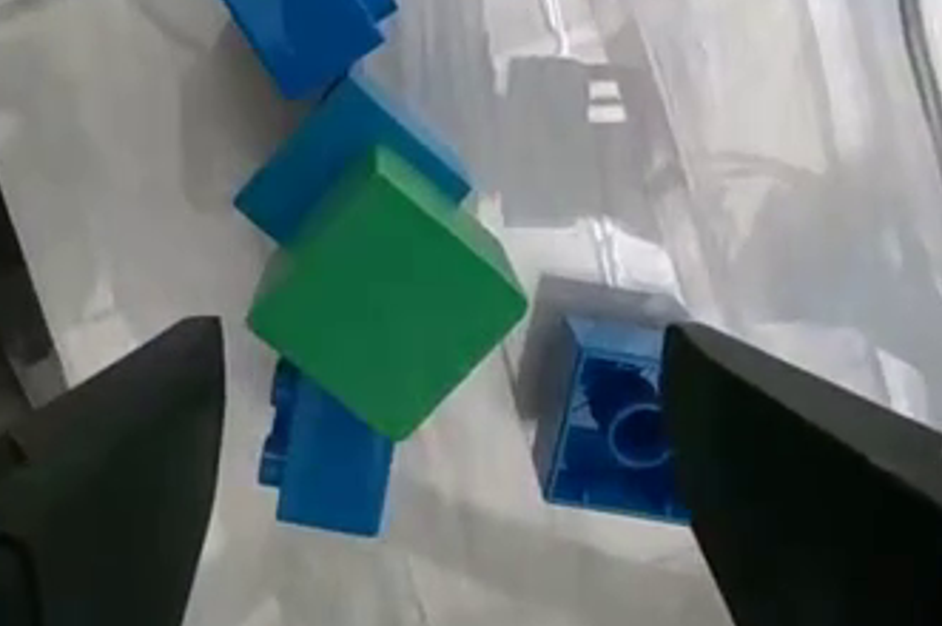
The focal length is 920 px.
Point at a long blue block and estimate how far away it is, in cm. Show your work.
Location: (325, 456)
Edges: (270, 440), (390, 460)
Span in the image = sqrt((390 - 270)^2 + (460 - 440)^2) = 122 px
Physical span: about 2.4 cm
Depth = focal length * physical span / span in the image = 920 * 2.4 / 122 = 18.1 cm
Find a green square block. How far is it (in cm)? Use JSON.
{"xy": [388, 303], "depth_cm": 14.5}
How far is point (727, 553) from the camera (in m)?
0.09
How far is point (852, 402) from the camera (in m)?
0.08
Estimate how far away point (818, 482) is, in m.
0.08
